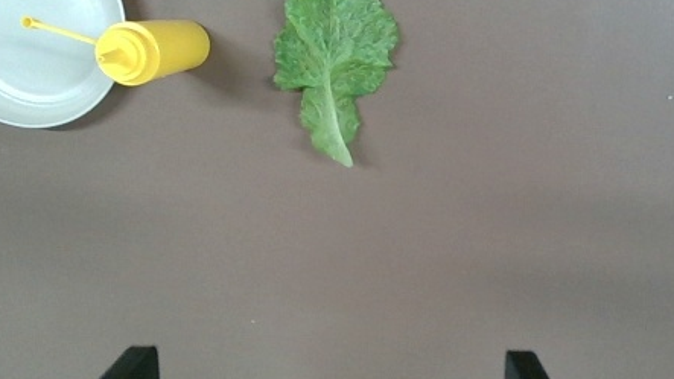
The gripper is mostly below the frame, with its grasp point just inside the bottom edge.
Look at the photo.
How far must I translate sideways so my jaws align with the lettuce leaf?
A) 2.3cm to the right
B) 2.3cm to the left
Answer: B
Where does the lettuce leaf lie vertically with respect to the gripper's line of approach, according to the wrist camera?
A) 11.7cm up
B) 11.7cm down
Answer: A
What forward advance puts the fingertips level with the lettuce leaf?
A) 41.3cm
B) 75.0cm
Answer: A
